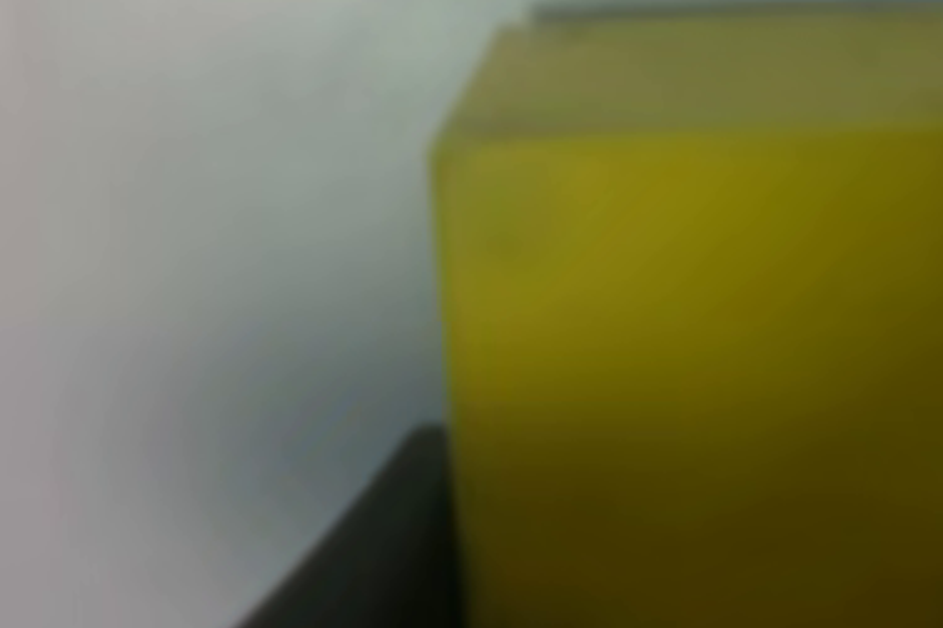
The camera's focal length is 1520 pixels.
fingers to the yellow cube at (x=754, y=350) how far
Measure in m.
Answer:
0.021
